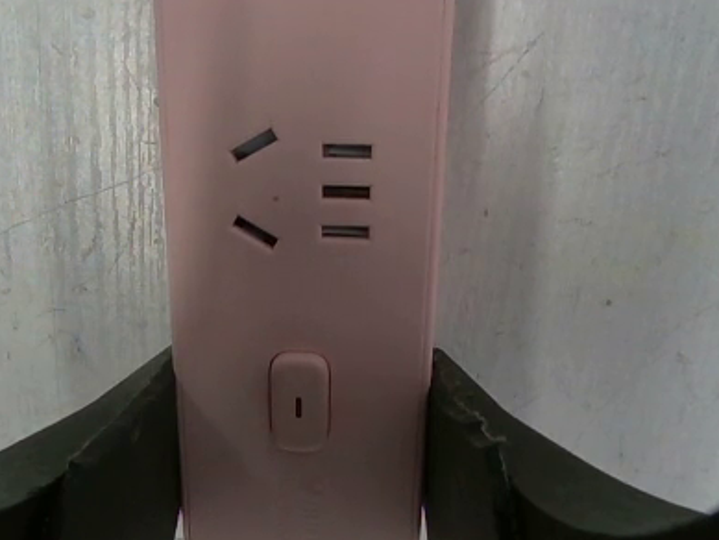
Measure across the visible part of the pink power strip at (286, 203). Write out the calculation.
Physical size: about 4.2 cm
Endpoints: (167, 203), (438, 203)
Apparent size = 438 - 167 = 271 px
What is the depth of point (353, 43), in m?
0.104
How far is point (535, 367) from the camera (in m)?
0.148
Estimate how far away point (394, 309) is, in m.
0.116
